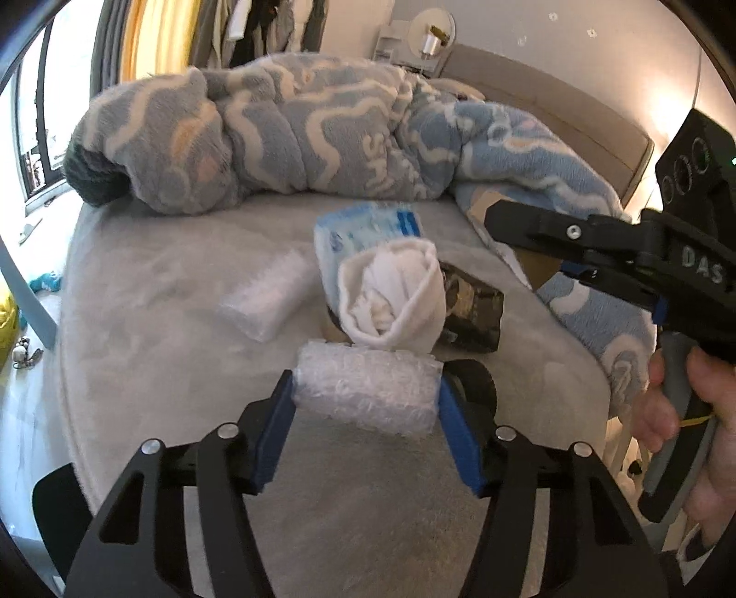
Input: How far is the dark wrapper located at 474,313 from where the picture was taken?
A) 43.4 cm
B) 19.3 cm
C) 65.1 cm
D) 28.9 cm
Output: B)
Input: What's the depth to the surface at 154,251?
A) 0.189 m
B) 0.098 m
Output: A)
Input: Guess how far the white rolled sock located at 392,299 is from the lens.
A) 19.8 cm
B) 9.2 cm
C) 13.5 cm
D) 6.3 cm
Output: C)
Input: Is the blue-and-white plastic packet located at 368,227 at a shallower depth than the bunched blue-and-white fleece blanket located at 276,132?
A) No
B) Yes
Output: B)
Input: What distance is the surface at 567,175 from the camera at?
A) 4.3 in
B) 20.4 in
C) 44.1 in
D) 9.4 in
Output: D)
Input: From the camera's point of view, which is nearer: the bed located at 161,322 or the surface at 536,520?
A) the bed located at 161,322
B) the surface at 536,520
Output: B)
